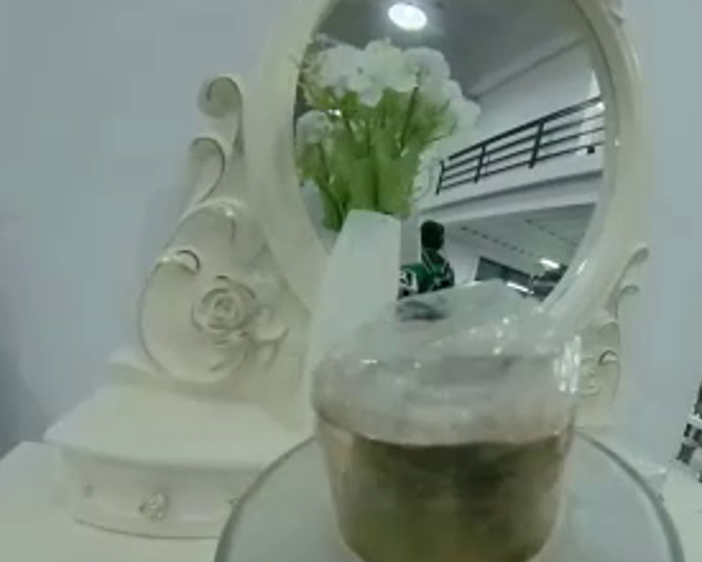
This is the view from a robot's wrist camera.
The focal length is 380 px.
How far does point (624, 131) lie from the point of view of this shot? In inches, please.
From the viewpoint of this photo, point (624, 131) is 19.8 in away.
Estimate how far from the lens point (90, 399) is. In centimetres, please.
Along the camera's viewing axis, point (90, 399) is 33.9 cm out.
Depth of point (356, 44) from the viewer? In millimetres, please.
The range from the camera to point (356, 44) is 308 mm.
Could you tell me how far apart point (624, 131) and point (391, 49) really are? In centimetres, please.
From point (624, 131) to point (391, 49) it is 42.3 cm.
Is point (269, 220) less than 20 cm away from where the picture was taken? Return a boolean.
False
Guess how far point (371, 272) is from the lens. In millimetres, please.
Along the camera's viewing axis, point (371, 272) is 336 mm out.
